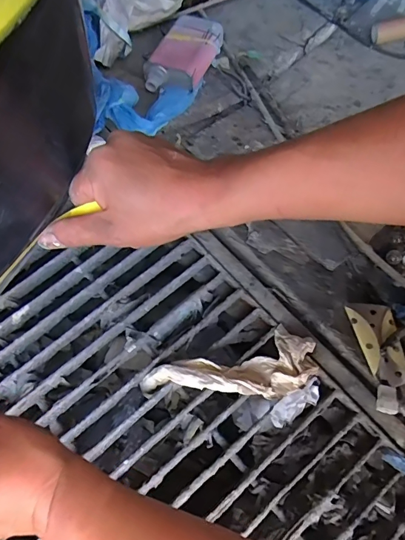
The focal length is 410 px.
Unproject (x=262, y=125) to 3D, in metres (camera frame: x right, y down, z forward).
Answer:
(0.128, -0.306, 0.868)

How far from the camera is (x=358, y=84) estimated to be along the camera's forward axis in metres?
0.876

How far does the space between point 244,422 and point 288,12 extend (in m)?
0.959

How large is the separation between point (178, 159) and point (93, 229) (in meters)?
0.088

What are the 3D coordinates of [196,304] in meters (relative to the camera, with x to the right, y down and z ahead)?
(-0.010, 0.056, 0.670)

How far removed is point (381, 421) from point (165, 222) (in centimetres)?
46.4

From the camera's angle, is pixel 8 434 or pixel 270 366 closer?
pixel 8 434

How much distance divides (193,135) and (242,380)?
1.706 feet

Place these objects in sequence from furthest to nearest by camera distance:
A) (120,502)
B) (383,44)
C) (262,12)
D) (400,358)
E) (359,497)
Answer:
(262,12), (383,44), (400,358), (359,497), (120,502)

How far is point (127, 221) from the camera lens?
31.7cm

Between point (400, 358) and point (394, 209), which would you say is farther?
point (400, 358)

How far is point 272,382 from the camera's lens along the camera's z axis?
591mm

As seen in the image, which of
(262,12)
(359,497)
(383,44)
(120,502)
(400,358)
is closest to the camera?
(120,502)

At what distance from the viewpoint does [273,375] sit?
1.944 feet

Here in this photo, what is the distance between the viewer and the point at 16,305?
694 millimetres

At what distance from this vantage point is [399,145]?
26.3 cm

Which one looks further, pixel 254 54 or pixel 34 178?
pixel 254 54

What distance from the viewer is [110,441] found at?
22.98 inches

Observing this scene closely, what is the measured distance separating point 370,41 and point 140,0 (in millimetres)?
512

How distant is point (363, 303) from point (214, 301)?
0.254 metres

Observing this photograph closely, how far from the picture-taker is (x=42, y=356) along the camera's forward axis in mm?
642

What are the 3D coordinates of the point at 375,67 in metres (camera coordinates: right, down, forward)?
(0.375, -0.438, 0.885)

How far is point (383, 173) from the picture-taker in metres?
0.269
